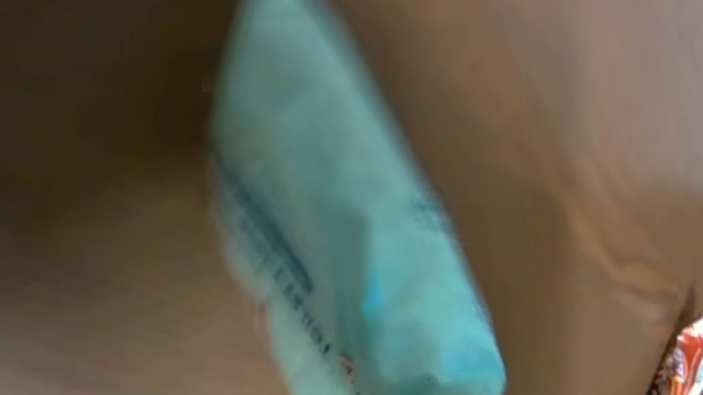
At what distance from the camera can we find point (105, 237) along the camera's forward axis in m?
0.145

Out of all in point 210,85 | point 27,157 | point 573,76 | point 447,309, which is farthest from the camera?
point 573,76

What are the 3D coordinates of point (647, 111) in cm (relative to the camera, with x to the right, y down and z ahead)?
(20.7, -6.0, 35.8)

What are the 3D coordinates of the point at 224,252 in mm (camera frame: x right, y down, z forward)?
(-38, 17, 167)

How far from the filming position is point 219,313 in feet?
0.554

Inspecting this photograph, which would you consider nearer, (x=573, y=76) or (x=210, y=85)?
(x=210, y=85)

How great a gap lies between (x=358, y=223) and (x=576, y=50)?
256 mm

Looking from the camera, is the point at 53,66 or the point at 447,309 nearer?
the point at 447,309

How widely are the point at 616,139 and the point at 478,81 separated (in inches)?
5.97

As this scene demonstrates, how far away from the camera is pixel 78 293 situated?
0.469ft

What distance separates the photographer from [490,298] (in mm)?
264

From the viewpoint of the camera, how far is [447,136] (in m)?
0.226

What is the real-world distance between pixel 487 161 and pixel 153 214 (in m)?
0.151

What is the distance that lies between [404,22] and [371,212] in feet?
0.474

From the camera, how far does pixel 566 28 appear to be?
27.5cm

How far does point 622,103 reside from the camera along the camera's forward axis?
33.0cm

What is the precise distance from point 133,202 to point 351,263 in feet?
0.312

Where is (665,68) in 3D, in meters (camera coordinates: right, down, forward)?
(0.226, -0.093, 0.368)

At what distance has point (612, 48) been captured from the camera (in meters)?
0.311

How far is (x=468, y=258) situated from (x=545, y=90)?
0.321 feet

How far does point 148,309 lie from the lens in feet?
0.507

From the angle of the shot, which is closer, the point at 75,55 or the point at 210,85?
the point at 75,55

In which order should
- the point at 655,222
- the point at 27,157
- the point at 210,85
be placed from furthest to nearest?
the point at 655,222
the point at 210,85
the point at 27,157
